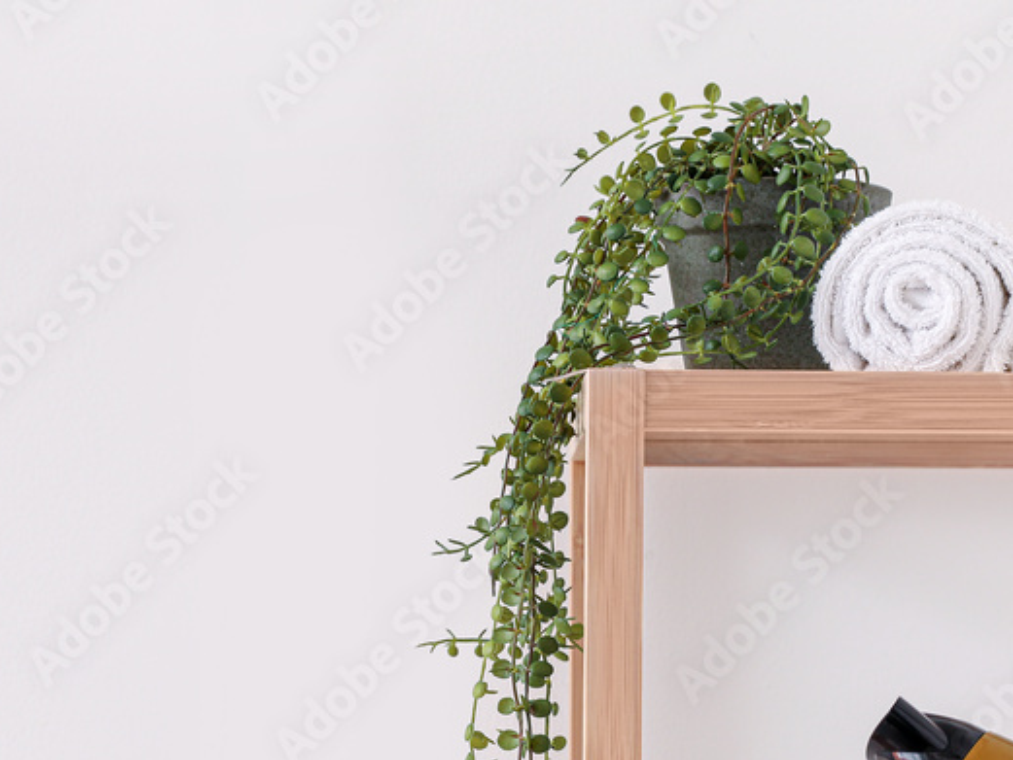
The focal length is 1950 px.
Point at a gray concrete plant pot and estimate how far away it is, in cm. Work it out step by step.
Position in the image: (755, 249)
Edges: (745, 181), (759, 368)
Size in the image = √((759 − 745)² + (368 − 181)²) = 188 px
Actual size ≈ 8.8 cm
Depth = focal length × actual size / size in the image = 1950 × 8.8 / 188 = 91.3 cm
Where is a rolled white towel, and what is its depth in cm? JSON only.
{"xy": [928, 294], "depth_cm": 85.3}
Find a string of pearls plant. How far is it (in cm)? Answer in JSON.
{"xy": [543, 436], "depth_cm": 93.2}
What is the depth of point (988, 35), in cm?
110.7
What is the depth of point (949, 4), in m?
1.109
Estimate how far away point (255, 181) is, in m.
1.109
